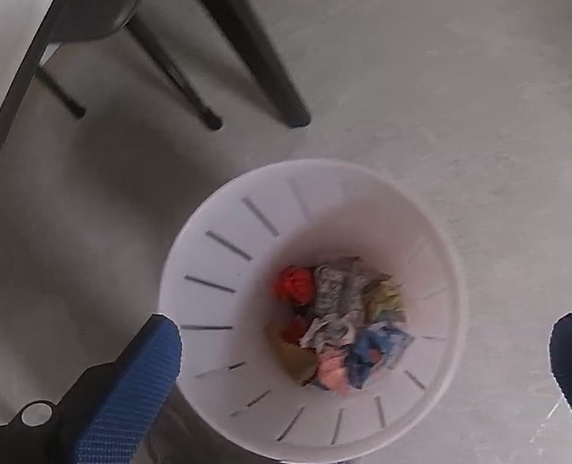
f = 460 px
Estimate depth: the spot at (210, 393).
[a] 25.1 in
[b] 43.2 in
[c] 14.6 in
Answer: c
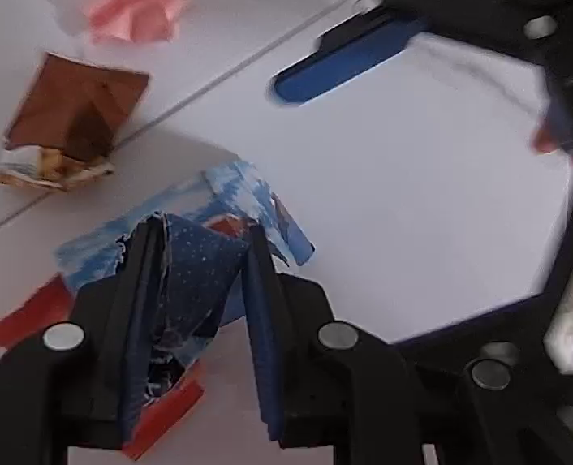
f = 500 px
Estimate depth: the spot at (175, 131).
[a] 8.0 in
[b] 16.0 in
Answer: a
